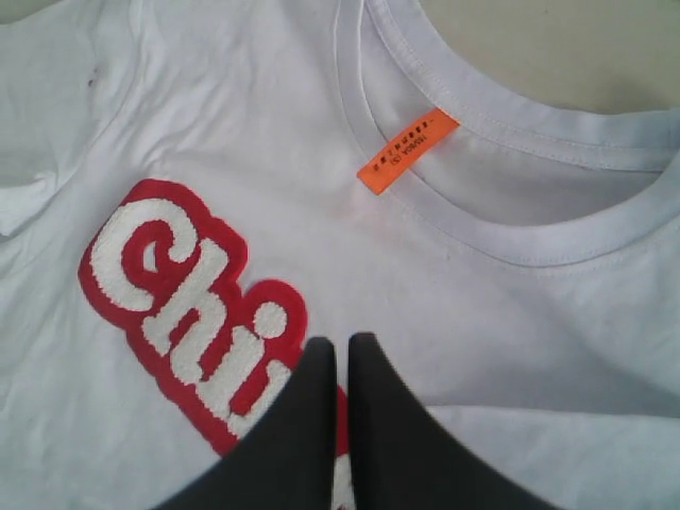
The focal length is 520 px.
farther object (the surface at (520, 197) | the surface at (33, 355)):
The surface at (33, 355).
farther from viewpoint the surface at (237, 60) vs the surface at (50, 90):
The surface at (50, 90).
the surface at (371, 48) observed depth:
26.6 cm.
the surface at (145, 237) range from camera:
30.1 cm.
